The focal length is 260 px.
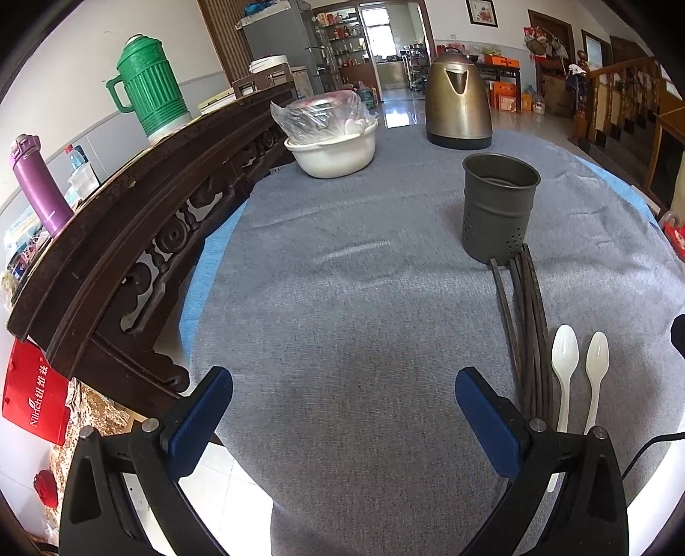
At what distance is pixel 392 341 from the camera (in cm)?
22.6

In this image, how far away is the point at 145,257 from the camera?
12.15 inches

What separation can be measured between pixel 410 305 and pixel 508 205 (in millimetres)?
134

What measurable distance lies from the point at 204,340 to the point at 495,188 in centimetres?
33.9

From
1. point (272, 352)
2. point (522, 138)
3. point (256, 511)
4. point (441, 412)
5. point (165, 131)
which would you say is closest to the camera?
point (441, 412)

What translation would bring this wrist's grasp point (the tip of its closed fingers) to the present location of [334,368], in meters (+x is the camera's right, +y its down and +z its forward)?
(-0.007, 0.031, 0.093)

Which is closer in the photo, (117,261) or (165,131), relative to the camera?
(117,261)

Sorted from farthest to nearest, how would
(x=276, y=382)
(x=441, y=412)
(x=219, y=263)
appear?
(x=219, y=263), (x=276, y=382), (x=441, y=412)

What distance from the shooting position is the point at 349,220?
0.358m

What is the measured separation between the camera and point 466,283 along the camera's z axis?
0.799 feet

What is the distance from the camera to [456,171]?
1.295ft

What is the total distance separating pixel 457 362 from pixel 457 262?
0.117 meters

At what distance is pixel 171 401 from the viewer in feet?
1.092

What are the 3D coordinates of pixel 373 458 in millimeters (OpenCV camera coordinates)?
(23, 123, 167)

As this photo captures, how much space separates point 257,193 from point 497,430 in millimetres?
542

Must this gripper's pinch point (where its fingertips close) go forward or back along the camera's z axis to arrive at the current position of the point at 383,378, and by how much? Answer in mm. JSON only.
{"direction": "forward", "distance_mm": 77}

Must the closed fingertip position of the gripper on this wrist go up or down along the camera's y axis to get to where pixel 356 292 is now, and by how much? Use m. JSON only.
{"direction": "up", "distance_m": 0.035}

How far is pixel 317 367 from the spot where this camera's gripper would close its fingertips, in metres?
0.105

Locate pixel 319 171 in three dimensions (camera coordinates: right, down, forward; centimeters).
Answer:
(-4.1, -22.5, 44.6)

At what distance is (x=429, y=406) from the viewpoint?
0.600 feet

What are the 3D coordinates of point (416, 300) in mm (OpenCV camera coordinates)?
(72, 7, 248)

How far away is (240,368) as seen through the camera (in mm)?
242

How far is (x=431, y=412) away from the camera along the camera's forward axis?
0.589 ft

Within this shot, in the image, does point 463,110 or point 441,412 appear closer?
point 441,412

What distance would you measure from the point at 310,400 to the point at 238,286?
181mm

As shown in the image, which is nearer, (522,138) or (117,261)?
(117,261)

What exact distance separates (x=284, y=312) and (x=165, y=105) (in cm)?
58.2
